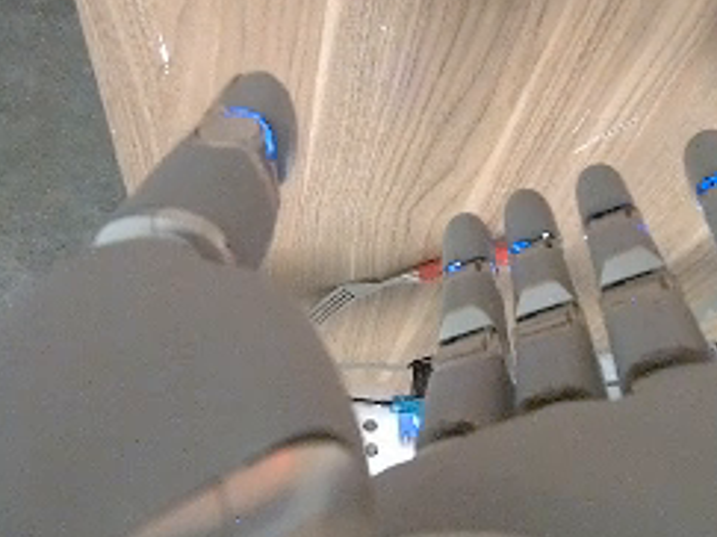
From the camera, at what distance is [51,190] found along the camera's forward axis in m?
0.973

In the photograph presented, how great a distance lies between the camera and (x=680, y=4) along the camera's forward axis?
28.4cm

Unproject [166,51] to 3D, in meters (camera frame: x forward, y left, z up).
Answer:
(0.311, 0.090, 0.095)

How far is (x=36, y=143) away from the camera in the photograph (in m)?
1.002

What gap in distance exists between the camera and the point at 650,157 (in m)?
0.381

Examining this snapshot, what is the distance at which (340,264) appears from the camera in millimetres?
492

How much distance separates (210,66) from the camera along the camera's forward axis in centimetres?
31.8

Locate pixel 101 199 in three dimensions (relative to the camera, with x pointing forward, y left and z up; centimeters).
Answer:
(97.9, 37.6, 9.5)

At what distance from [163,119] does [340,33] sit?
0.366ft

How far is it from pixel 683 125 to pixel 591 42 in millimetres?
90

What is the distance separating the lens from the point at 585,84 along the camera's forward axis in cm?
32.7

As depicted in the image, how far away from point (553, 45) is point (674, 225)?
201 millimetres

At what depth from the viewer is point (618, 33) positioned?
30.0 cm

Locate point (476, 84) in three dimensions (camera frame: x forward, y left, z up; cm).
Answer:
(32.7, -6.0, 8.6)

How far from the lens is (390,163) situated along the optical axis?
1.266ft
